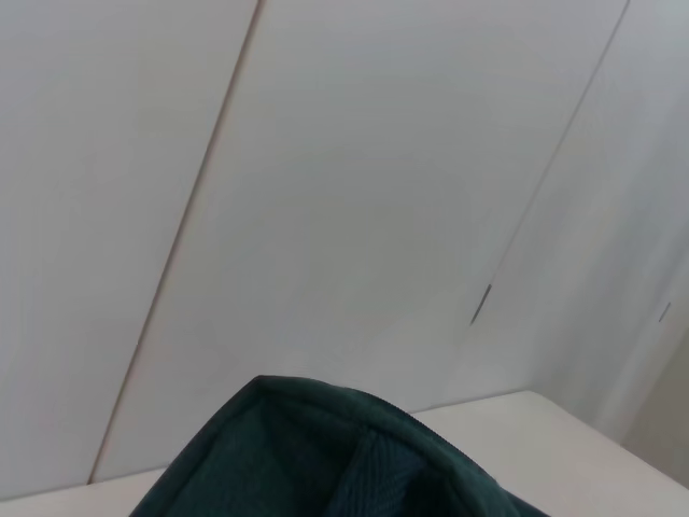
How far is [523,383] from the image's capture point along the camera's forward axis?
0.860 meters

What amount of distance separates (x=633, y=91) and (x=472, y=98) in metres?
0.285

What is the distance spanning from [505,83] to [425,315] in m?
0.204

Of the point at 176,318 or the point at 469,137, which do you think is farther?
the point at 469,137

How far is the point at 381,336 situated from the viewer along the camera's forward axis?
1.771 ft

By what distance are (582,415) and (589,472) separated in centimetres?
48.4

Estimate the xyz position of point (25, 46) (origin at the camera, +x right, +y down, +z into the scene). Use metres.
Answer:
(-0.116, -0.080, 0.246)

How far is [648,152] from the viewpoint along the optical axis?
77.7cm

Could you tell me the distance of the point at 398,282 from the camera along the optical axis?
1.700 feet

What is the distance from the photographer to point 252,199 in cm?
36.5

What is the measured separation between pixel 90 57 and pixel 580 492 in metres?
0.605

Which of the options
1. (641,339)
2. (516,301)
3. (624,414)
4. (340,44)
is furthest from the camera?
(624,414)

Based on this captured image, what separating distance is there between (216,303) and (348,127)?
13.0cm

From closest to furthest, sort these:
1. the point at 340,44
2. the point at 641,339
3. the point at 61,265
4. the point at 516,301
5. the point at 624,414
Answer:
the point at 61,265
the point at 340,44
the point at 516,301
the point at 641,339
the point at 624,414

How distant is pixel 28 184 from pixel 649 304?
1.085 meters

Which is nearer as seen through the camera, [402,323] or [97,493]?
[97,493]

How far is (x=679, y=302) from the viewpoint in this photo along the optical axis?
4.299ft

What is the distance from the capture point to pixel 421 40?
404mm

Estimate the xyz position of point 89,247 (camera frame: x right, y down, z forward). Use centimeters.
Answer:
(-11.5, -0.7, 30.6)

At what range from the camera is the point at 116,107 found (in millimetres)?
283

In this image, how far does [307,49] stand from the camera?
1.122 feet

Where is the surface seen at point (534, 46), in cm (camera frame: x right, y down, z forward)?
(14.8, -16.2, 49.7)

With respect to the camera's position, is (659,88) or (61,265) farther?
(659,88)
